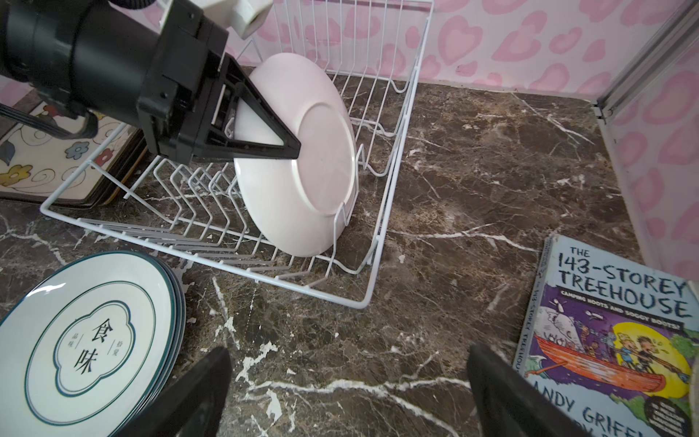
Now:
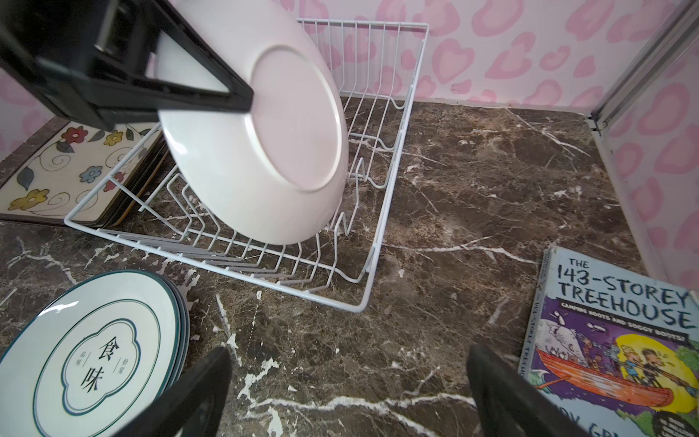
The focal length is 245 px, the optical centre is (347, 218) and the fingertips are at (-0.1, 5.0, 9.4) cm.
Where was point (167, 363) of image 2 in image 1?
[163, 347]
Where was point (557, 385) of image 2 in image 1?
[554, 371]
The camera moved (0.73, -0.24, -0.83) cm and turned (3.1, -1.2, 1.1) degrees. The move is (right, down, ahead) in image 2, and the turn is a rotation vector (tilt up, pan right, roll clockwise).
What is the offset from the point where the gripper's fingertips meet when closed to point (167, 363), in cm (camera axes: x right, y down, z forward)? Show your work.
In image 1: (163, 347)
Lens distortion: small
Without the rotation = (163, 347) rotated by (-3.1, 1.2, -1.1) degrees = (168, 366)
Shift in y = 366 - 363 = 3 px, too small to triangulate
Depth by eye ≈ 26.0 cm
Right of the camera ≈ -19.2 cm
Down from the camera ≈ 14.4 cm
Offset = (right, down, depth) - fingertips = (-19.2, 14.4, 26.0) - (-0.1, 5.0, 9.4) = (-19.1, 9.4, 16.6) cm
Between the fingers? no
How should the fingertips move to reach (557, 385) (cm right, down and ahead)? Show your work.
In image 1: (554, 371)
Lens distortion: small, but non-square pixels can throw off triangulation
Depth by eye ≈ 23.5 cm
Right of the camera ≈ 20.3 cm
Down from the camera ≈ 15.1 cm
Offset = (right, down, depth) - fingertips = (20.3, 15.1, 23.5) - (-0.1, 5.0, 9.4) = (20.4, 10.1, 14.1) cm
Between the fingers? no
